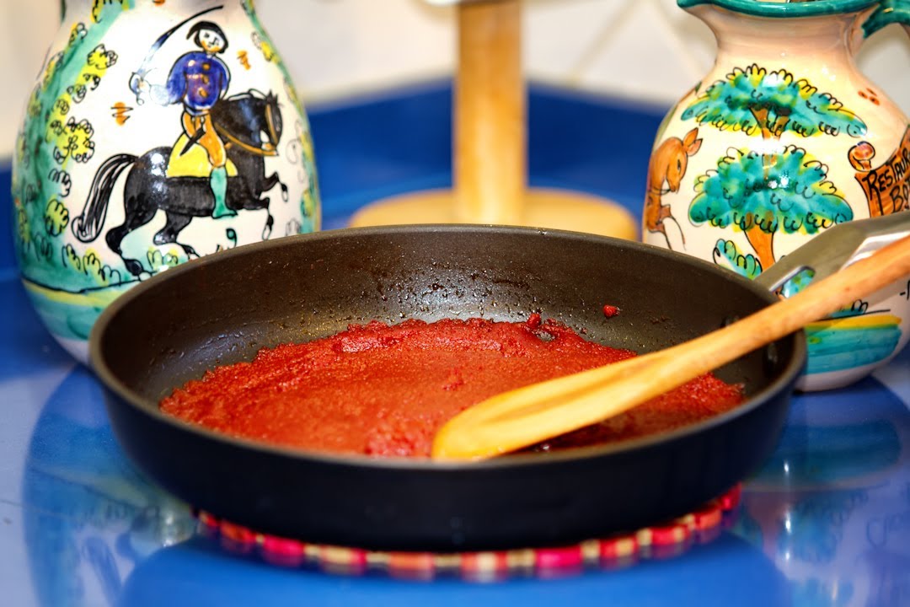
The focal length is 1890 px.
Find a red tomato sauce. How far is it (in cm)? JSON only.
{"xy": [415, 387], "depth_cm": 74.5}
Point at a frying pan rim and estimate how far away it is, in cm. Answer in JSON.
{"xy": [433, 464], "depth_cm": 60.6}
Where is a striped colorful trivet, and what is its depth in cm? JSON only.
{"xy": [482, 562], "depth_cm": 66.6}
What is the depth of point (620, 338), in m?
0.791
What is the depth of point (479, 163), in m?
1.059
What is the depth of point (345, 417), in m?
0.713
